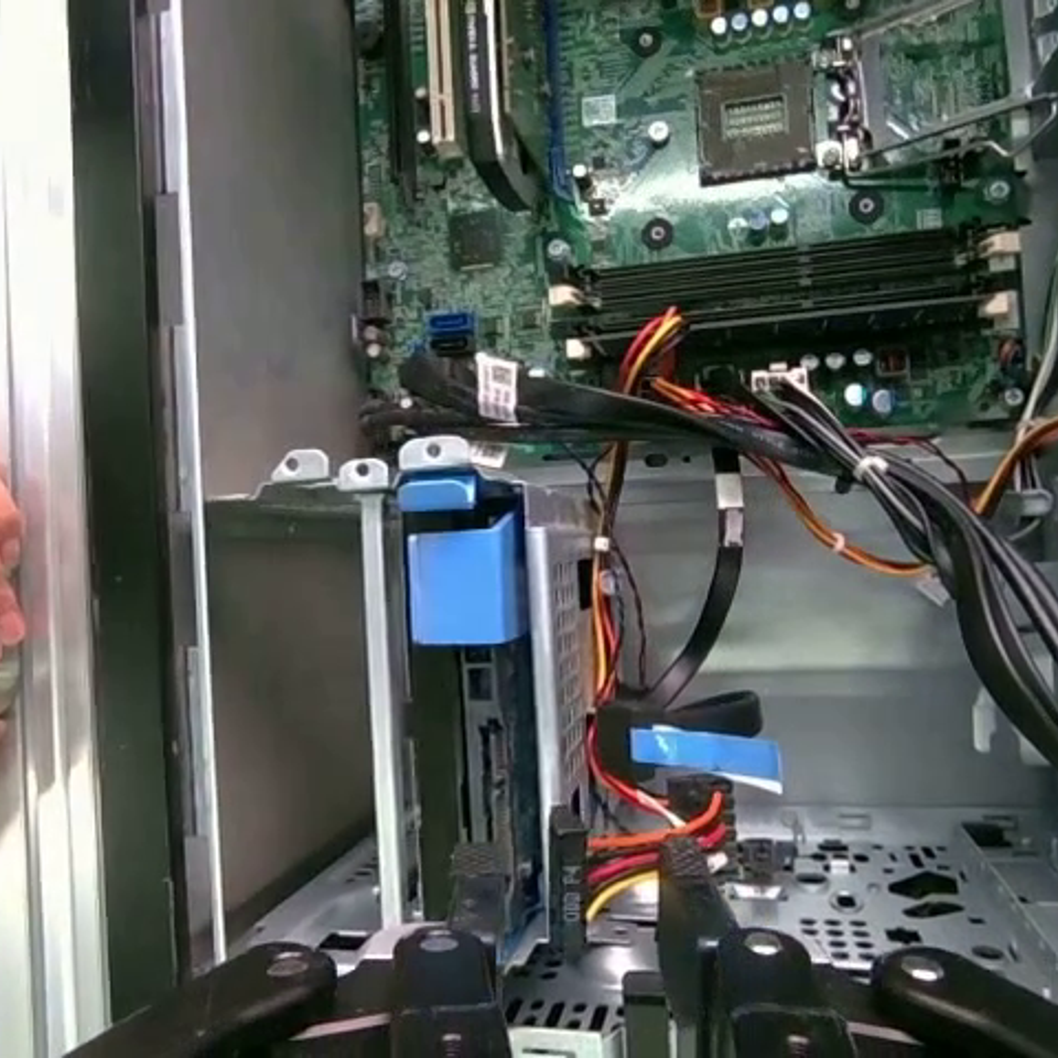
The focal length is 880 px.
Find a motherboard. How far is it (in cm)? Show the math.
Pixel: (792, 175)
Endpoints: (364, 213), (1023, 213)
Apparent span = 1023 - 364 = 659 px
True span: about 24.4 cm
Depth = focal length * true span / apparent span = 880 * 24.4 / 659 = 32.6 cm
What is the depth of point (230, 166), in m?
0.26
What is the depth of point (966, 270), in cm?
29.9
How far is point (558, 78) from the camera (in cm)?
33.7
